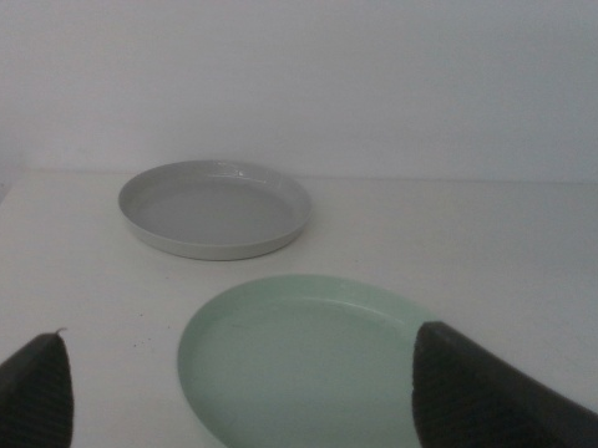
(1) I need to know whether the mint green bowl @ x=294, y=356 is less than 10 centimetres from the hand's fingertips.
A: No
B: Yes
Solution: A
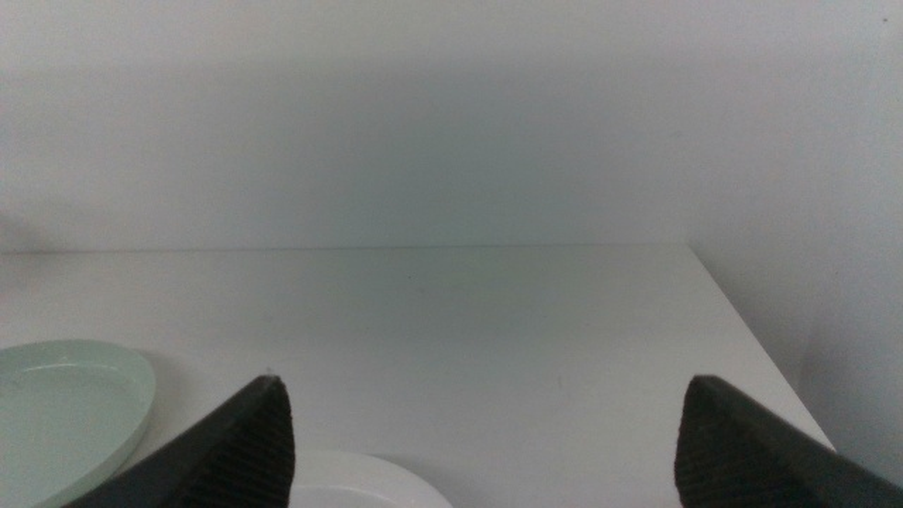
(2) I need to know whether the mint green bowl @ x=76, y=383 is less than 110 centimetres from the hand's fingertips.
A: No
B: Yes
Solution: B
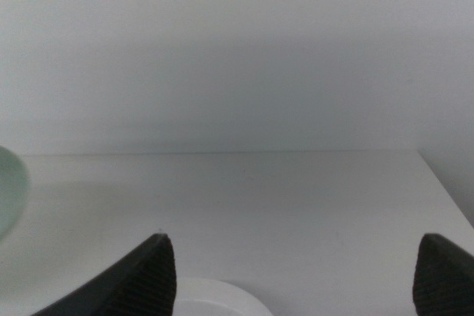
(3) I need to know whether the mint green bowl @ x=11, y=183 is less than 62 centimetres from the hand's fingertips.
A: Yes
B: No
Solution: A
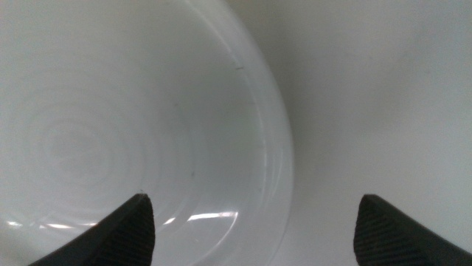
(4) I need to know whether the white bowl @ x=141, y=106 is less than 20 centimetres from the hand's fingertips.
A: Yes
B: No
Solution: A
